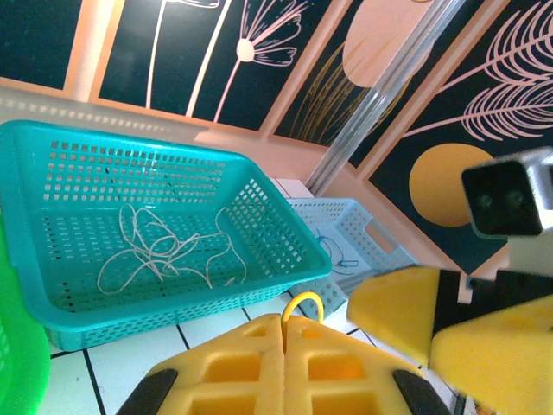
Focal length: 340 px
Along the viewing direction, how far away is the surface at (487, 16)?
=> roughly 26.2 inches
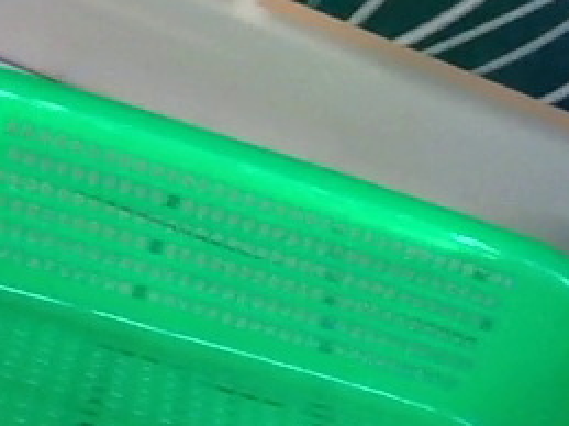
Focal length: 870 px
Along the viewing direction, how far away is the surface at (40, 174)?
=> roughly 14.9 inches
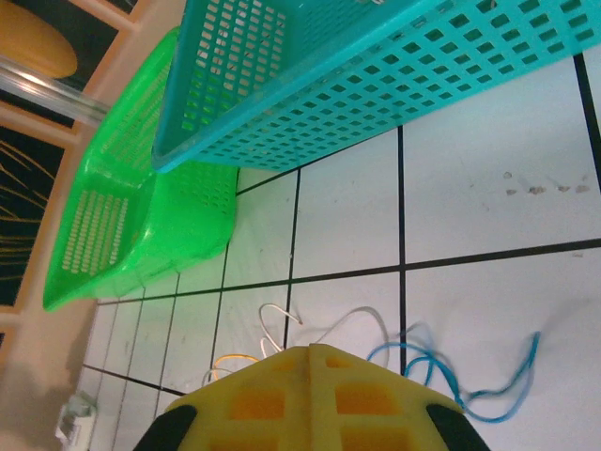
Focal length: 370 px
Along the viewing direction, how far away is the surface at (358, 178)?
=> roughly 10.5 inches
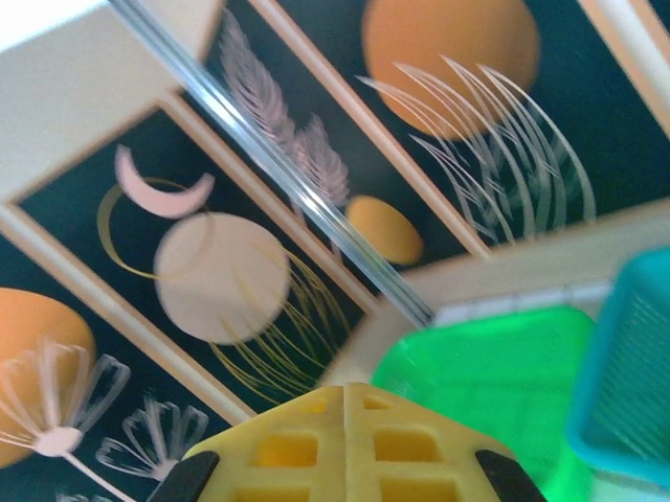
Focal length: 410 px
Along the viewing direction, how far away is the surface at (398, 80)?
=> roughly 23.2 inches
